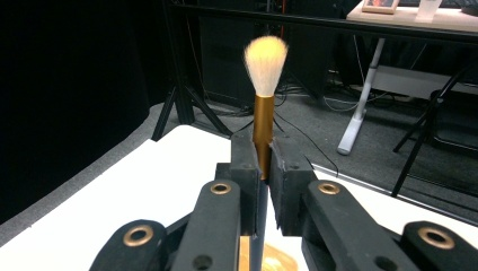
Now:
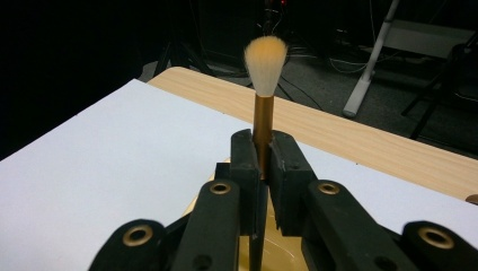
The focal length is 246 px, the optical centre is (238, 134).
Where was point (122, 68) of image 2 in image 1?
[130, 111]
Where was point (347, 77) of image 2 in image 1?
[341, 115]
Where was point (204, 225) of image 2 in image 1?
on the gripper
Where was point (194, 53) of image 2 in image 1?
[197, 96]
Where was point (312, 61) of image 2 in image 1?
[307, 100]
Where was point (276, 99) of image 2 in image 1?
hidden
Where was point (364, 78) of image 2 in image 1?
[356, 117]
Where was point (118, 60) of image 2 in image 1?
[127, 104]
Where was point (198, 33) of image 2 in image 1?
[201, 77]
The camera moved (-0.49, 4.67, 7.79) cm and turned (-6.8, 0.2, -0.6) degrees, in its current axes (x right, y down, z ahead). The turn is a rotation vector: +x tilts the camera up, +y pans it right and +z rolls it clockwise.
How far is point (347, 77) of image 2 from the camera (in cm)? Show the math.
In image 1: (341, 115)
Lens distortion: small
Corrected for the turn = (341, 115) rotated by (6.8, -0.2, 0.6) degrees = (342, 86)
Disparity in y = 86 - 77 = 9 px, too small to triangulate
Depth ~ 161.8 cm
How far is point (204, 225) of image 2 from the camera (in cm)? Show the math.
In image 1: it moves with the camera, so can't triangulate
Depth ~ 5.4 cm
